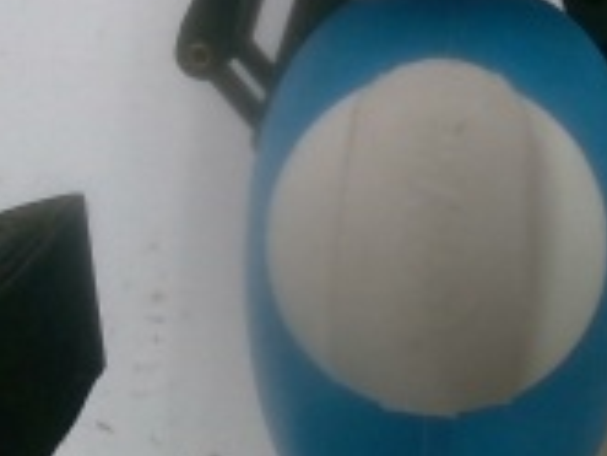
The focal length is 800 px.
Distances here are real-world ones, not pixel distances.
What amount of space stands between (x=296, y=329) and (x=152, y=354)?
312mm

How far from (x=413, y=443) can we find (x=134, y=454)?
12.01 inches

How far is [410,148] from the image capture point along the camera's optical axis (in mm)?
64

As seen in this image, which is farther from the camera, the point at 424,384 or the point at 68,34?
the point at 68,34

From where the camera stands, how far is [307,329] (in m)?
0.07

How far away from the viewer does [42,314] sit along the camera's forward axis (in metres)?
0.10

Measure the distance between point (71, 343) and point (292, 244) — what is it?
56 millimetres

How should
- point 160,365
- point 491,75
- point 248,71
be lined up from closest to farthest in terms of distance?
point 491,75, point 248,71, point 160,365

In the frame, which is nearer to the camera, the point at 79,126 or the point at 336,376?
the point at 336,376

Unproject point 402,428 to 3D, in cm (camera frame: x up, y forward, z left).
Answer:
(-2.3, 9.3, -1.2)

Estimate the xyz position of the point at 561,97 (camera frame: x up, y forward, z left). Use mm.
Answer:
(13, 78, -26)

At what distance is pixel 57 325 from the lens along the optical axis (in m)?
0.11

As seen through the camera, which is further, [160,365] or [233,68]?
[160,365]

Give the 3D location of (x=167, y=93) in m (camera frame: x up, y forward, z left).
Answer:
(0.064, 0.379, 0.063)

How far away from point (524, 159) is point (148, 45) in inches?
13.38

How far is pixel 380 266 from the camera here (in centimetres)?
6.7

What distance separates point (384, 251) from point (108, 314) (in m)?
0.33

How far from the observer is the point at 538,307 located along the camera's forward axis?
0.220 feet

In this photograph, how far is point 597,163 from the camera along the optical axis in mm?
75

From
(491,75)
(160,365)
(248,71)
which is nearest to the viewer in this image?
(491,75)

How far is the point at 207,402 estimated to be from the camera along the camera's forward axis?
0.37 metres

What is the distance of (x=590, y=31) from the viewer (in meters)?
0.13
